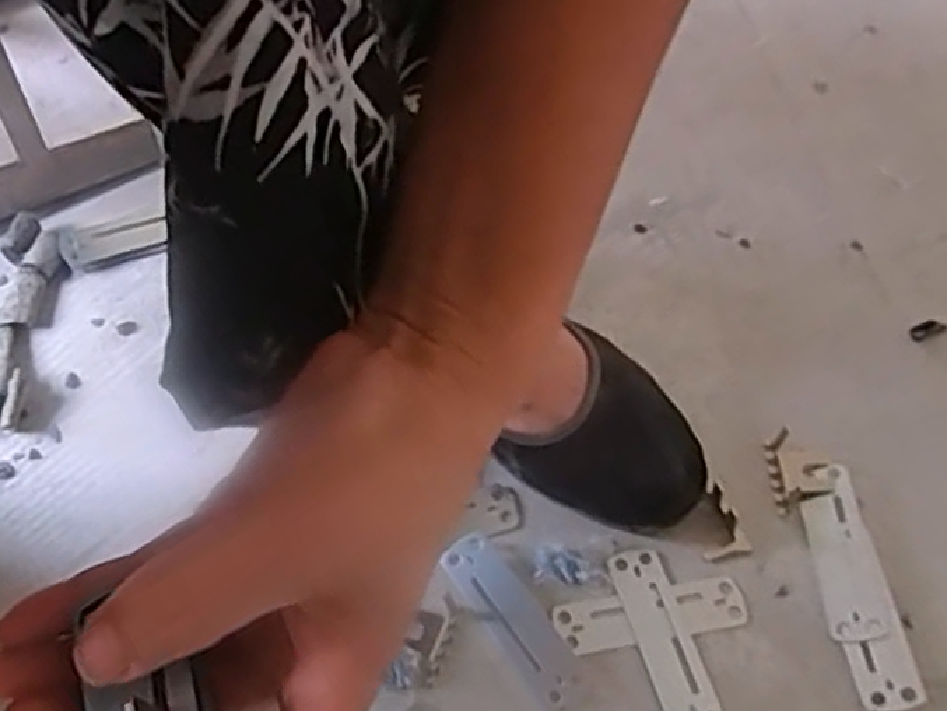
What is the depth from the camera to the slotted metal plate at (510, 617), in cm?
47.3
